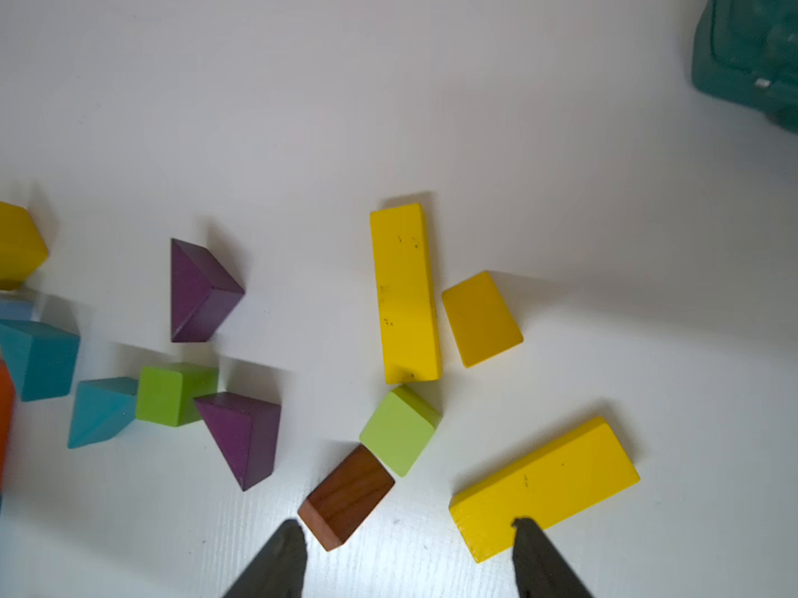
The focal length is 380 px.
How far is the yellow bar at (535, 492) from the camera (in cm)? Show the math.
Real size ≈ 9.0 cm
Opposite edges: (460, 532), (622, 447)
Size in pixels = √((622 - 460)² + (532 - 447)²) = 183 px
Depth = focal length · real size / size in pixels = 380 · 9.0 / 183 = 18.7 cm
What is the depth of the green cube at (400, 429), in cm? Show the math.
Real size ≈ 3.0 cm
Opposite edges: (375, 412), (425, 446)
Size in pixels = √((425 - 375)² + (446 - 412)²) = 60 px
Depth = focal length · real size / size in pixels = 380 · 3.0 / 60 = 19.0 cm
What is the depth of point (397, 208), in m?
0.21
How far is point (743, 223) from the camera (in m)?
0.19
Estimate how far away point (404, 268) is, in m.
0.21
